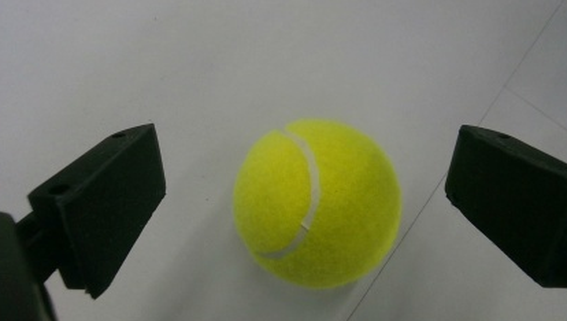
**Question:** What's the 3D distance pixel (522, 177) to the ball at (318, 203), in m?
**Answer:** 0.050 m

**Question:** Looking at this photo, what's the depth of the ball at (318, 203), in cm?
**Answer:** 9.0 cm

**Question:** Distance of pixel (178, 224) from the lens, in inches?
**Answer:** 5.8 in

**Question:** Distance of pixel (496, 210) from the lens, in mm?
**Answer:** 71 mm

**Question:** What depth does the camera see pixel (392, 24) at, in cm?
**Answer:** 18.8 cm

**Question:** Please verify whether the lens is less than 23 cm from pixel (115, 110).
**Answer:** yes

